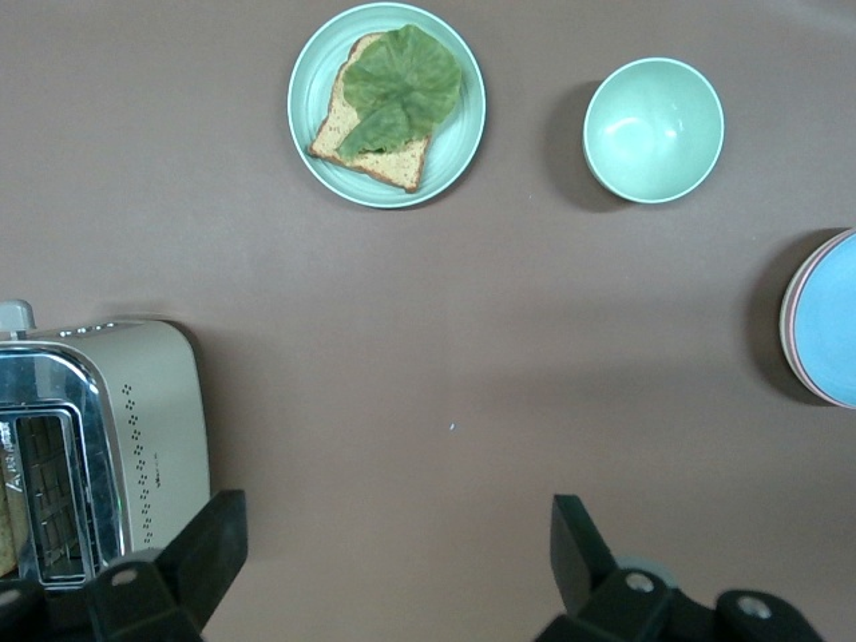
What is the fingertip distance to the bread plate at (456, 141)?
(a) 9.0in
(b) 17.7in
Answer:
(b) 17.7in
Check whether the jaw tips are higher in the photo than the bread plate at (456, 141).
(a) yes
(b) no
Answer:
(b) no
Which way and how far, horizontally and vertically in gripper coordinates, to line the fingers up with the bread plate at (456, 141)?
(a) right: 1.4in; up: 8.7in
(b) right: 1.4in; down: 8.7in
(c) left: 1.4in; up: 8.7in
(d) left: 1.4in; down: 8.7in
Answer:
(a) right: 1.4in; up: 8.7in
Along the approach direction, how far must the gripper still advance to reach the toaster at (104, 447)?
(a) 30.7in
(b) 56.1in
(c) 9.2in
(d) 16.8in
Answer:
(c) 9.2in
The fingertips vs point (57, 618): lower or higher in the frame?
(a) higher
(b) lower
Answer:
(a) higher
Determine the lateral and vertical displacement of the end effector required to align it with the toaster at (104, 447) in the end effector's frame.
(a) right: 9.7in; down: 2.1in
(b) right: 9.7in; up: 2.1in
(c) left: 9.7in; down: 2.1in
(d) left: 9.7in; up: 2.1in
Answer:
(c) left: 9.7in; down: 2.1in
